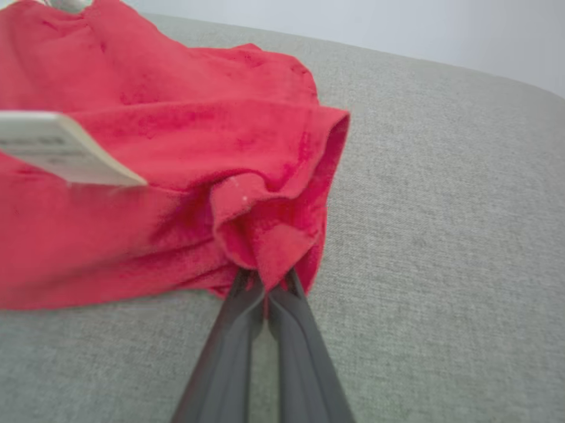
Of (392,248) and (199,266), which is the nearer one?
(199,266)

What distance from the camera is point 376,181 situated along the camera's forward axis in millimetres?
159

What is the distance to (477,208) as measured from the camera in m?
0.158

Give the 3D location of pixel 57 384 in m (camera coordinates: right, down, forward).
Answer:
(-0.070, 0.054, 0.085)

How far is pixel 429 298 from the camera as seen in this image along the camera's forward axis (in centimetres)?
12.2

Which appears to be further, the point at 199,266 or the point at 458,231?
the point at 458,231

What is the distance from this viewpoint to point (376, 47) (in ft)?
1.602

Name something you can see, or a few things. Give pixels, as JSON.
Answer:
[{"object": "white label", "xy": [49, 147]}]

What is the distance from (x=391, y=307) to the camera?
117 mm

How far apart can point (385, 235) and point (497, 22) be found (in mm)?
514

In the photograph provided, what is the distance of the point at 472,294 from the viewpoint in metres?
0.126

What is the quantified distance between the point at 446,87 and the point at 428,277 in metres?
0.211

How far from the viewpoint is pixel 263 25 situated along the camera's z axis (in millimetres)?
482

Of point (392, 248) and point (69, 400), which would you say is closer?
point (69, 400)

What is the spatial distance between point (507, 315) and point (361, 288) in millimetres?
64

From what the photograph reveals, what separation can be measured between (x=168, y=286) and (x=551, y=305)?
6.48 inches

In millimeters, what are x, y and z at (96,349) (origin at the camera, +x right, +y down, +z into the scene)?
(-62, 46, 93)

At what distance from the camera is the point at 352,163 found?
0.538 feet
